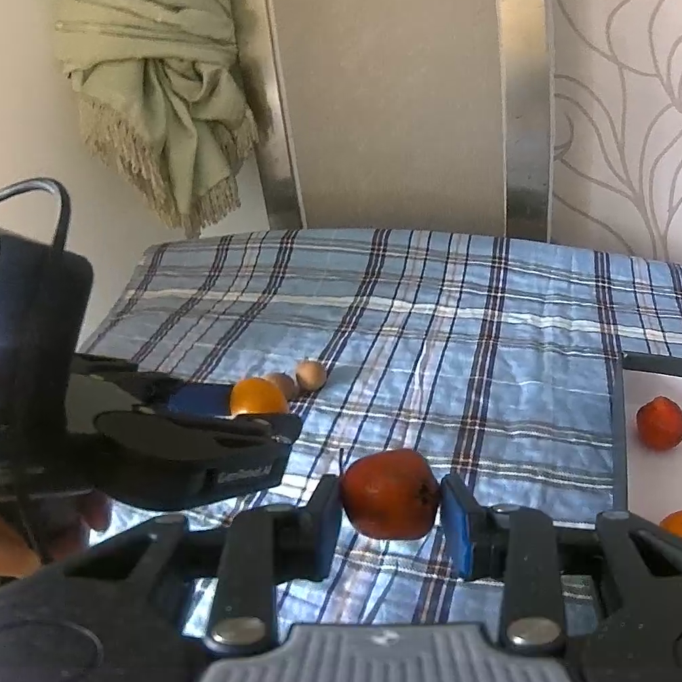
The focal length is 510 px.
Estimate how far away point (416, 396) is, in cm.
36.7
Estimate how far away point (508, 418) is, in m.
0.338
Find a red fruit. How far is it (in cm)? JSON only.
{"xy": [390, 494], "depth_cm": 12.9}
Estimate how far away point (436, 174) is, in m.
0.597
